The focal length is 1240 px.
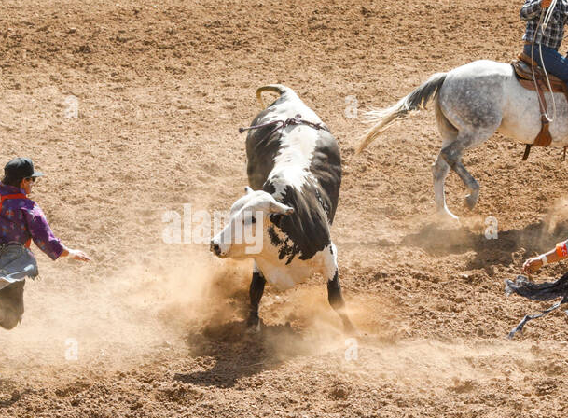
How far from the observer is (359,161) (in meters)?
12.4

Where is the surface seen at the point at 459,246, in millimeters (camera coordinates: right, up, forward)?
(1453, -317, 10426)

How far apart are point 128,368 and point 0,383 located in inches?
33.6

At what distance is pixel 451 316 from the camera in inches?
358

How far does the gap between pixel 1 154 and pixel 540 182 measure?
16.8 ft

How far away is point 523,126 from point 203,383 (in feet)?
13.6

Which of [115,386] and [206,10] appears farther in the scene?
[206,10]

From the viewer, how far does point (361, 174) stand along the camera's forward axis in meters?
12.1

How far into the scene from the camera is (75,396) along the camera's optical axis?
25.5 feet

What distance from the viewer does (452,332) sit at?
8831 millimetres

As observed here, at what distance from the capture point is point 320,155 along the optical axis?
29.8 ft

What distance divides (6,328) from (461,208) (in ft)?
15.8

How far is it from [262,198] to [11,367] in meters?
2.04

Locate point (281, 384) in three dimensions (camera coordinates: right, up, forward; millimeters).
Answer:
(-17, -1123, 7906)

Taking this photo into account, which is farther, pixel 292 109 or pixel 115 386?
pixel 292 109

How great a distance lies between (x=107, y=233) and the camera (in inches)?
412

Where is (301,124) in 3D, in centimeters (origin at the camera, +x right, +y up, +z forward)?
(13, 63, 944)

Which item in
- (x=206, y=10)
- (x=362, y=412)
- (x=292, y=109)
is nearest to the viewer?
(x=362, y=412)

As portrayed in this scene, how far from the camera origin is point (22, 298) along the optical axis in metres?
8.16

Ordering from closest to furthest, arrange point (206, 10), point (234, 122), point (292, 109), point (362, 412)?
point (362, 412)
point (292, 109)
point (234, 122)
point (206, 10)

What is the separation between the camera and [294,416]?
7.49 meters

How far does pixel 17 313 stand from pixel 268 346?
176 centimetres

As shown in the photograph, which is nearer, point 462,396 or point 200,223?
point 462,396
